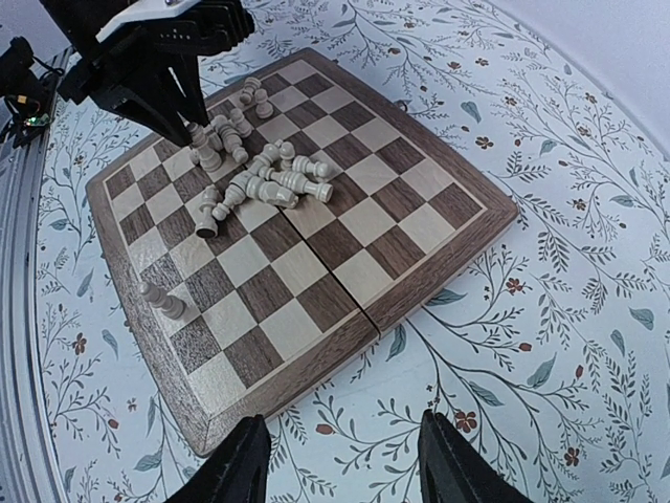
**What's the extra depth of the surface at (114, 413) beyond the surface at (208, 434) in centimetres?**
3.0 centimeters

